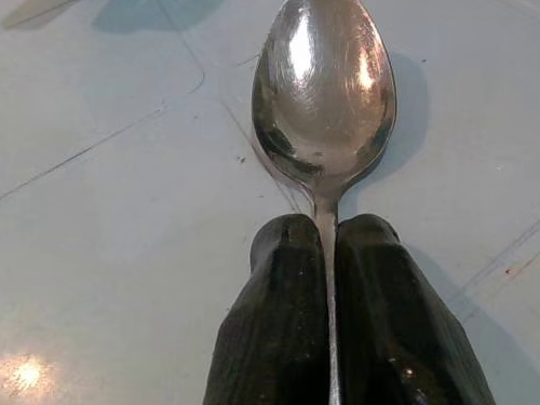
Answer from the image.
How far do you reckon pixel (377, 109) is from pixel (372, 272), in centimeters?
It's about 5.9 cm.
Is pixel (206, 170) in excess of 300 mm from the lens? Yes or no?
no
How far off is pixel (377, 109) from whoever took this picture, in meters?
About 0.118 m from the camera.
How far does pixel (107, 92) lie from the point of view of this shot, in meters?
It's roughly 0.151 m from the lens.
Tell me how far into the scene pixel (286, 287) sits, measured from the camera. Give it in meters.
Maybe 0.069 m.
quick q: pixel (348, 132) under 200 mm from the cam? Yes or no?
yes
